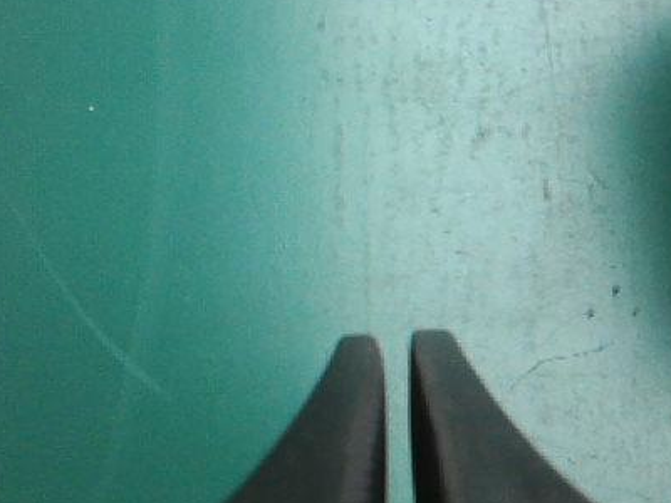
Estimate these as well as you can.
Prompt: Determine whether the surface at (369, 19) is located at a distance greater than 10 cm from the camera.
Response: yes

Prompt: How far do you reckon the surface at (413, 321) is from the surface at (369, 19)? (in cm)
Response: It's about 12.2 cm.

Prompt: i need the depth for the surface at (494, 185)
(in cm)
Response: It's 31.7 cm away.

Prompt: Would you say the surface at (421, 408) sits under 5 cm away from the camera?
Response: no

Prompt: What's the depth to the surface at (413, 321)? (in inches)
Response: Approximately 12.1 in.

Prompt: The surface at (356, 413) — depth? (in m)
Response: Somewhere near 0.095 m.

